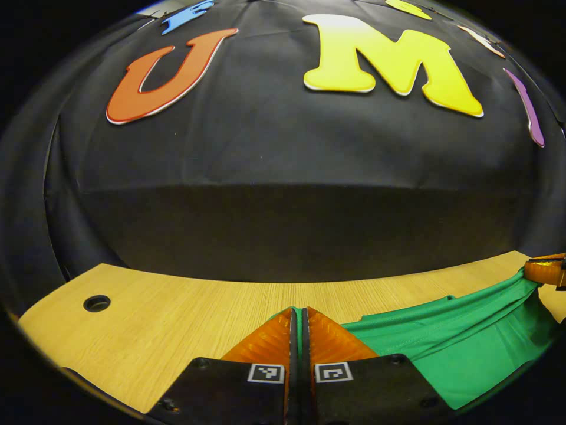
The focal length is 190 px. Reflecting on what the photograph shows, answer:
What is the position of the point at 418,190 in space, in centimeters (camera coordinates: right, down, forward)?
(17.7, -3.4, 20.2)

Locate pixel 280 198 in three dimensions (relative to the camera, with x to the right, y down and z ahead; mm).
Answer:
(-3, -18, 215)

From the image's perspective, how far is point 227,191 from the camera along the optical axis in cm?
21.6

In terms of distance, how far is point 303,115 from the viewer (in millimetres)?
198

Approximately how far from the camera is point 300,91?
19.6cm

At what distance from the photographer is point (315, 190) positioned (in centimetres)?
21.0

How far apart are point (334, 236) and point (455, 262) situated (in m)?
0.265

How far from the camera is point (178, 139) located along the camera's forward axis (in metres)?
0.209

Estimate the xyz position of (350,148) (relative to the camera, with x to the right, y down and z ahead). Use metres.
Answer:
(0.078, -0.087, 0.201)

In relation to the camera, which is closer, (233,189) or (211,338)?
(211,338)

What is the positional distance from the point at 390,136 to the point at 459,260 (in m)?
0.292

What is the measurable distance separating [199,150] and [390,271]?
32.2 cm

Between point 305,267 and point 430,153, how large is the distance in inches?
10.15

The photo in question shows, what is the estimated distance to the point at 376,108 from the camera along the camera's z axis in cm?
19.5

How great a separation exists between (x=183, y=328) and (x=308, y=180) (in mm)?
243

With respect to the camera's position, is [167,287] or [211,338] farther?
[167,287]

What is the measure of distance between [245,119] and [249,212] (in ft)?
0.425

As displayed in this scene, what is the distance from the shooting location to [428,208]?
0.206 metres

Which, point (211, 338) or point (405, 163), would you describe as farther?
point (405, 163)

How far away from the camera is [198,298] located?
214 millimetres

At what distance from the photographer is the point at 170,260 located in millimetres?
247
